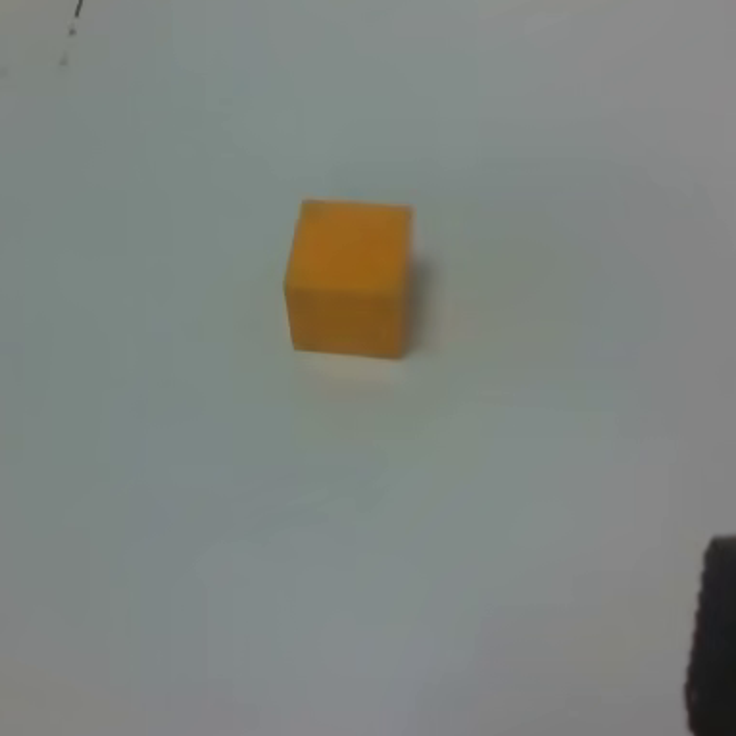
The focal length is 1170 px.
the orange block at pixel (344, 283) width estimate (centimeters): 4.1
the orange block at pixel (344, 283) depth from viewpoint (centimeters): 39.3
